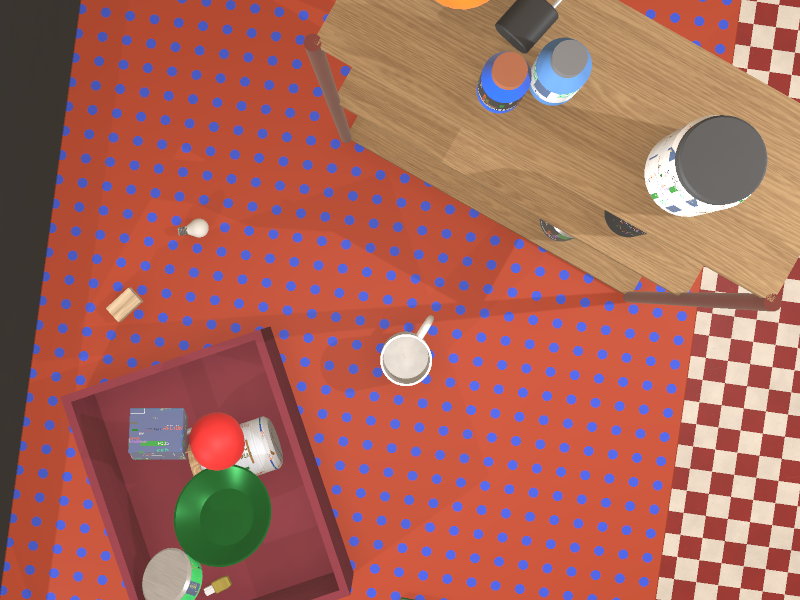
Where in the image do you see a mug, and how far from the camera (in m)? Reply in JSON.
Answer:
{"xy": [407, 356], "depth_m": 1.622}

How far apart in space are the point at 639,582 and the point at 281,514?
0.56 m

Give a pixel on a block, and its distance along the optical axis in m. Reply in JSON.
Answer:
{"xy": [124, 304], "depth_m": 1.608}

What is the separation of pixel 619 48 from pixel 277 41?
75.7cm

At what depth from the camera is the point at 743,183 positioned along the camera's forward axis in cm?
87.9

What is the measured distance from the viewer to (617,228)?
1.27 m

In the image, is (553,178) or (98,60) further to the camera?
(98,60)

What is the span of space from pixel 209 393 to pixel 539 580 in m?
0.58

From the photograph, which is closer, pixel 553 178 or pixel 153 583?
pixel 553 178

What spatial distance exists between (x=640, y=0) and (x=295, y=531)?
97.0 centimetres

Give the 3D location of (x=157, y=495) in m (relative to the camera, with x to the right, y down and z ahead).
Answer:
(-0.372, 0.300, 1.625)

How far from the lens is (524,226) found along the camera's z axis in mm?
1613

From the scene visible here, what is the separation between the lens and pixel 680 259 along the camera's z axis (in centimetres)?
130.5

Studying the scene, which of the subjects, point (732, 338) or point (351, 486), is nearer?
point (351, 486)

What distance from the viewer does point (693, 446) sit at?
228.7cm

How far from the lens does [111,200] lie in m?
1.62

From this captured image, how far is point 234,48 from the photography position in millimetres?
1620

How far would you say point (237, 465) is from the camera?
5.039ft

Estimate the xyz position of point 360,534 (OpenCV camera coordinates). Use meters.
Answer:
(-0.061, 0.361, 1.629)
